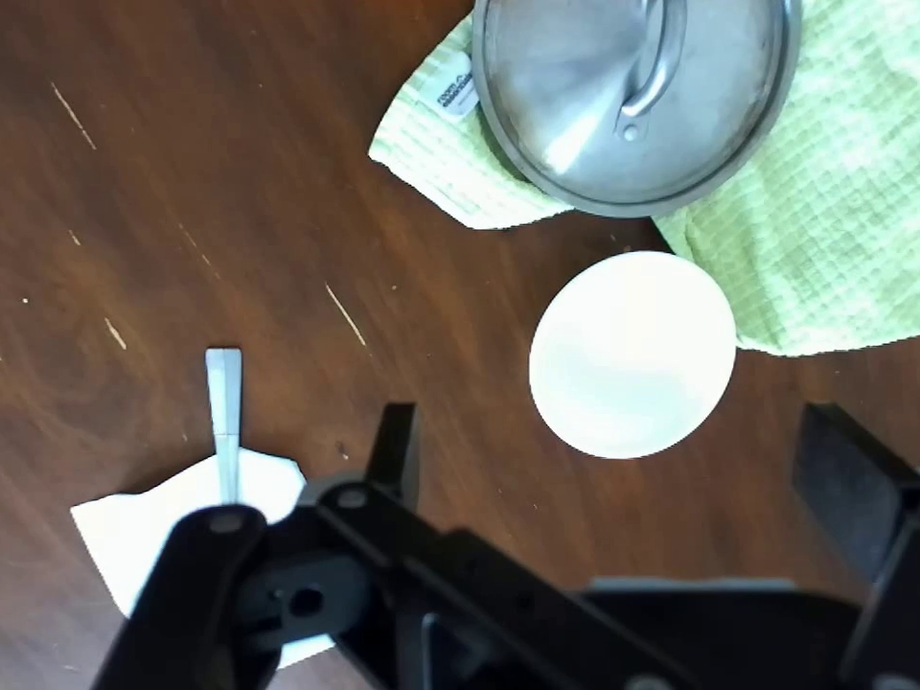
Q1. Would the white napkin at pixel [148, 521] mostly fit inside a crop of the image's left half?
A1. Yes.

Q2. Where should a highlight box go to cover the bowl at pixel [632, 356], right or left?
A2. Right.

